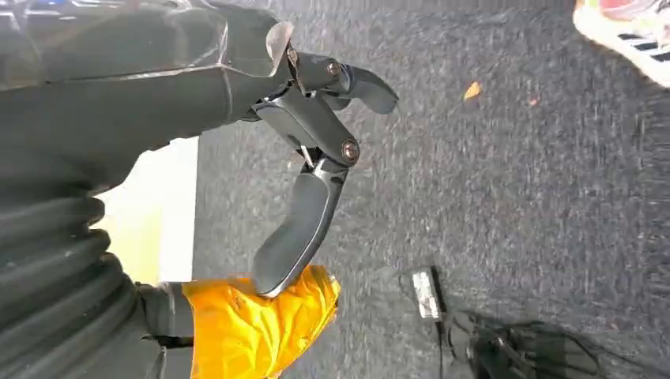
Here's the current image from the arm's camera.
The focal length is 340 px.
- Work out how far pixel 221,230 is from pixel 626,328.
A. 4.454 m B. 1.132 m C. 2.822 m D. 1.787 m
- B
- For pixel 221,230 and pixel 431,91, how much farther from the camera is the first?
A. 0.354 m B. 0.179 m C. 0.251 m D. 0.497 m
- D
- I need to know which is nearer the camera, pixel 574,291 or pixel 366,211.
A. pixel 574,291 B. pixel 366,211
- A
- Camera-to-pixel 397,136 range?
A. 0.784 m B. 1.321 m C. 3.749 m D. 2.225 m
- A
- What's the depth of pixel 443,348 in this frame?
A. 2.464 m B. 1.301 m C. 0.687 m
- C
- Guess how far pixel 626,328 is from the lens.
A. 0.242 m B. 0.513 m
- B
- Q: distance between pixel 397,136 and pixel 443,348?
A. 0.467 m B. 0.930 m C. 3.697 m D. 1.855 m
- A
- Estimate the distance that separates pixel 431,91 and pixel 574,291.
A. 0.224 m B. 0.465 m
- B
